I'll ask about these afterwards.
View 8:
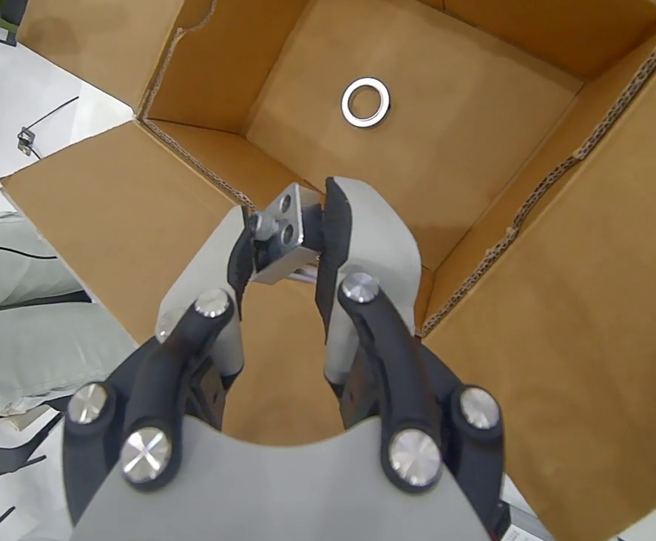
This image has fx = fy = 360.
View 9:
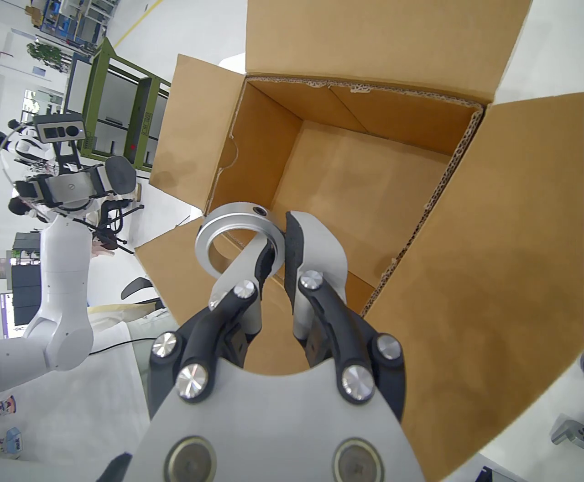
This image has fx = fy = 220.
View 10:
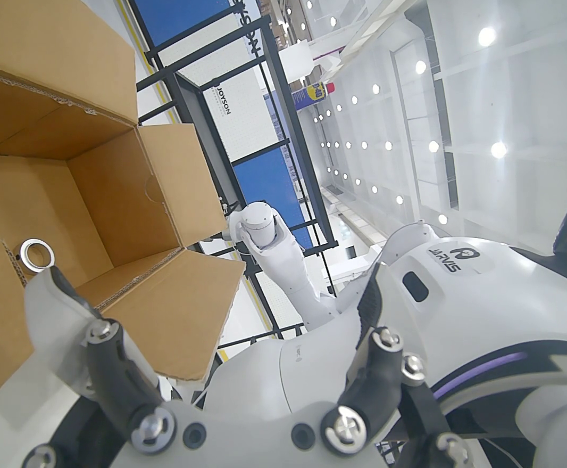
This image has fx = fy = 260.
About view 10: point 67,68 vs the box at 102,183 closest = Point 67,68
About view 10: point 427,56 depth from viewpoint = 4.518 m
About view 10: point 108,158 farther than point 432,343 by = 0.111 m
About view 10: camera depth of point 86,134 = 0.375 m
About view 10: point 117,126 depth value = 0.389 m
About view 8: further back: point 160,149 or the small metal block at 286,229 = Point 160,149
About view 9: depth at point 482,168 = 0.139 m
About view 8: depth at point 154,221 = 0.240 m
